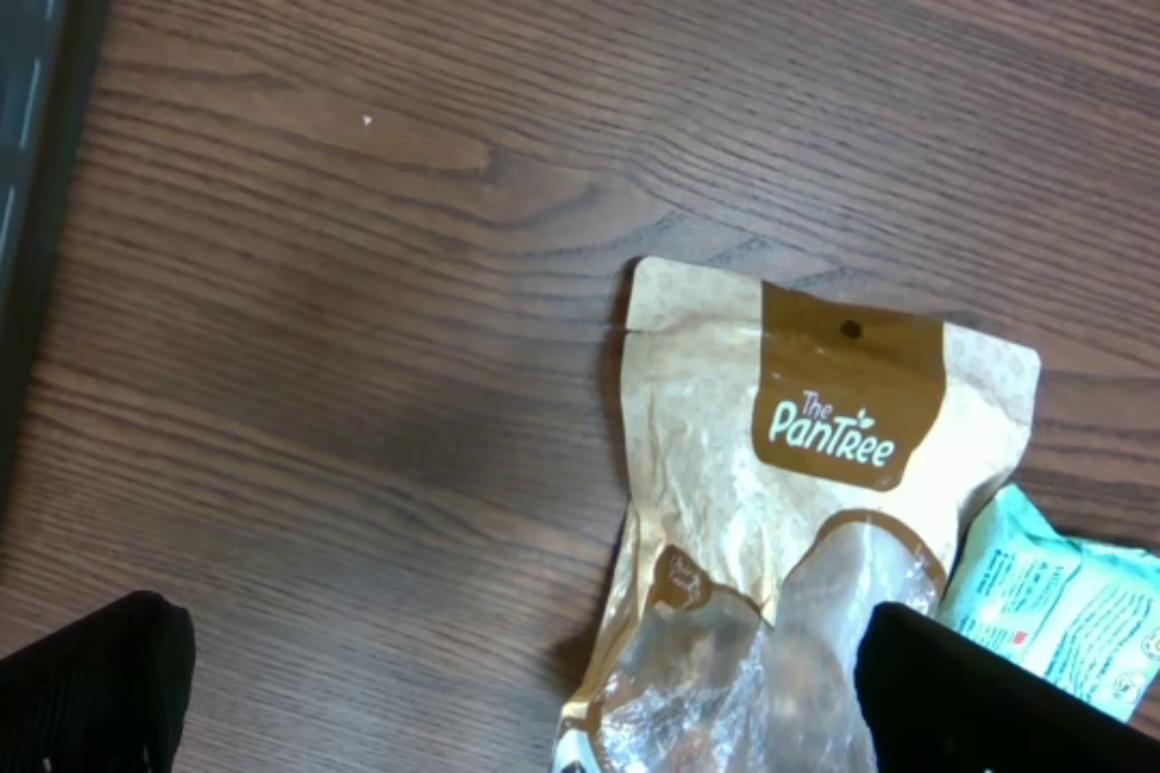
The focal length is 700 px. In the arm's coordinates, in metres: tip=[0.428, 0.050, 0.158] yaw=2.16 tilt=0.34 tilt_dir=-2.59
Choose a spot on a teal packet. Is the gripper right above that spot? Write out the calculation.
Teal packet: at (1075, 604)
Going straight down, the gripper lands at: (508, 428)
Offset right in the image ~ 0.196 m
Offset up in the image ~ -0.055 m
Image right, in the arm's axes = (cos(yaw), sin(yaw)) = (cos(2.16), sin(2.16)) = (-0.556, 0.831)
Image up, in the arm's axes = (-sin(yaw), cos(yaw)) = (-0.831, -0.556)
Move = offset right * image right + offset up * image up = 0.196 * (-0.556, 0.831) + (-0.055) * (-0.831, -0.556) = (-0.063, 0.193) m
Target = tip + move = (0.428, 0.050) + (-0.063, 0.193) = (0.365, 0.243) m
Distance to move = sqrt((-0.063)**2 + 0.193**2) = 0.203 m
Lined up (within 0.02 m)? 0.203 >= 0.02, so no
